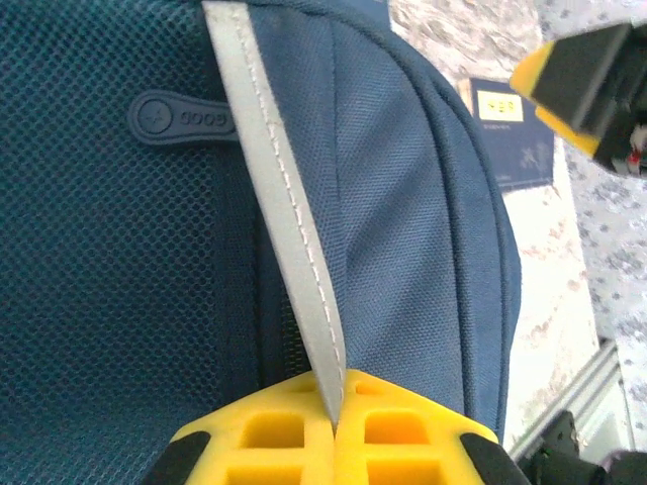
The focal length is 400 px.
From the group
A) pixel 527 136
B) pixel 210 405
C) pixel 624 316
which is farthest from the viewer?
pixel 624 316

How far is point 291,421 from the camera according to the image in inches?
2.81

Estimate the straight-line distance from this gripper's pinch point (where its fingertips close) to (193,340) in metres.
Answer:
0.04

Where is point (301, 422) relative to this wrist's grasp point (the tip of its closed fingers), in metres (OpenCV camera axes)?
(-0.005, -0.003, -0.024)

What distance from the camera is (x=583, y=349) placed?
23.66 inches

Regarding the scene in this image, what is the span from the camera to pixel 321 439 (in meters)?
0.06

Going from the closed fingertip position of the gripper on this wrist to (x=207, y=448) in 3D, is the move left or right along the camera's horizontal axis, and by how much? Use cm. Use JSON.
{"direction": "left", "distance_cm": 1.9}

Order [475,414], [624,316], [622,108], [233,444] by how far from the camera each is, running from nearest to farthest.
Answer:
[233,444] → [475,414] → [622,108] → [624,316]

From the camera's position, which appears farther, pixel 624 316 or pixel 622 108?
pixel 624 316

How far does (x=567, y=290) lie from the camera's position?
22.73 inches

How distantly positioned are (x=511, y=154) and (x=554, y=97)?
0.948ft

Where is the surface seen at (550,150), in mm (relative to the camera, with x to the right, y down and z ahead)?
(326, -132, 559)

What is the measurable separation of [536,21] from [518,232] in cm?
33.2

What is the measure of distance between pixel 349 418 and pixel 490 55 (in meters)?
0.54

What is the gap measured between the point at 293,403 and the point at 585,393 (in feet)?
2.22

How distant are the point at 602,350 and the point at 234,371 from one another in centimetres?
75.4

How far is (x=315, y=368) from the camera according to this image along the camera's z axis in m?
0.07

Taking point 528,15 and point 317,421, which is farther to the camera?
point 528,15

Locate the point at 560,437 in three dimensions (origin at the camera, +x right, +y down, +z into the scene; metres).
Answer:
(0.314, 0.255, 0.515)

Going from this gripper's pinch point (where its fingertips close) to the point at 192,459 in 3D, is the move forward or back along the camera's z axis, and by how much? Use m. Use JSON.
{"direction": "back", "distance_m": 0.036}

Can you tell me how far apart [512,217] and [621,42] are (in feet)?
1.02

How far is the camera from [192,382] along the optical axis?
3.81 inches

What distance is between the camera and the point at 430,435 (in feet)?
0.21

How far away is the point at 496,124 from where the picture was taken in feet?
1.58

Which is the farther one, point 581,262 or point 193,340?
point 581,262

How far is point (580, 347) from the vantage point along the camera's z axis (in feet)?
1.95

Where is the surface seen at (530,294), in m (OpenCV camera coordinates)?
(0.270, 0.067, 0.509)
